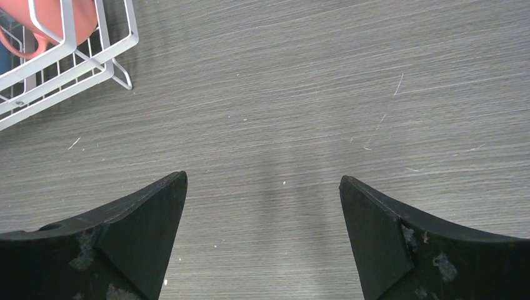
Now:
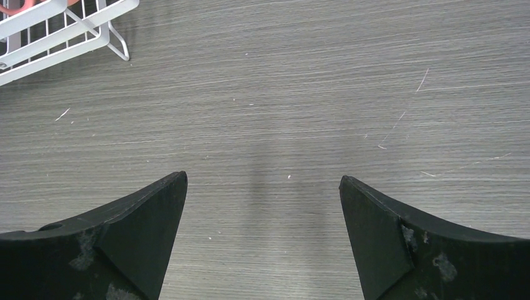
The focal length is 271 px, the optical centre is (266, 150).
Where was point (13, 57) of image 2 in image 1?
[29, 95]
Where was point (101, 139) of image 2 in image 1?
[110, 162]
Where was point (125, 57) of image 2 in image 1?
[128, 87]
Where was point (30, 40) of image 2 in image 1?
[44, 80]
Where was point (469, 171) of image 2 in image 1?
[449, 164]
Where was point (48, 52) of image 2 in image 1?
[60, 89]
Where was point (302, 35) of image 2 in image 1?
[286, 54]
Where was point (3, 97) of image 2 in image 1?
[20, 132]
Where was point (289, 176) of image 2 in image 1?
[284, 182]
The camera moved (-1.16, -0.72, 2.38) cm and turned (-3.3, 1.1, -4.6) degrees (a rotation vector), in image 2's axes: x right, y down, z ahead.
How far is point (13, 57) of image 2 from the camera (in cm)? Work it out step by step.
Same point in image 1: (29, 95)
Lens distortion: small
Without the rotation = (29, 95) rotated by (3.3, -1.1, 4.6) degrees = (22, 58)
Parallax in x = 22 - 13 = 9 px, too small to triangulate
Depth ≈ 29.8 cm
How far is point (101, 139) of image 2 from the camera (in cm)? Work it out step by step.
Same point in image 1: (110, 162)
Lens distortion: small
Without the rotation = (110, 162) rotated by (3.3, -1.1, 4.6) degrees = (103, 134)
Parallax in y = 134 - 139 = -5 px, too small to triangulate
Depth ≈ 33.1 cm
